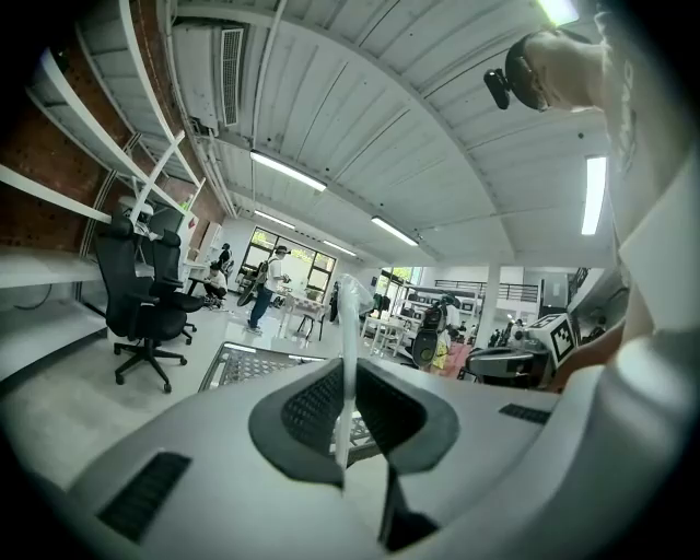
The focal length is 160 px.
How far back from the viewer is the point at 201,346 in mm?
1482

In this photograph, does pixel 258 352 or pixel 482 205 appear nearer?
pixel 258 352

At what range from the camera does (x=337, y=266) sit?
207.48 inches

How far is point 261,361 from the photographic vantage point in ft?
2.28

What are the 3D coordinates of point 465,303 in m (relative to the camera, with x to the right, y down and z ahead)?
(2.426, 0.515, 3.078)

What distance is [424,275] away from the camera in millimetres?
5582

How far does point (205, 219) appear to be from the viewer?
11.035 ft

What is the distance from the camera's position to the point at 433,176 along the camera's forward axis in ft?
6.30

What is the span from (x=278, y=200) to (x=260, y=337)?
3.42m

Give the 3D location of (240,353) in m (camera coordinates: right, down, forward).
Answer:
(-0.532, 0.359, 0.667)

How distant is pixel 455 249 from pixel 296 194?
4029mm

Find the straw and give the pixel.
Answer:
(349, 328)

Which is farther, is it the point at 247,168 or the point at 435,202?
the point at 247,168

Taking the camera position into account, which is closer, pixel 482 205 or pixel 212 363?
pixel 212 363

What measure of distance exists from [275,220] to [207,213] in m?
1.89

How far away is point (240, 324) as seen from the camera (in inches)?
106.92

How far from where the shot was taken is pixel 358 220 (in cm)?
388.2

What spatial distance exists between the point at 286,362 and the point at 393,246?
14.294ft
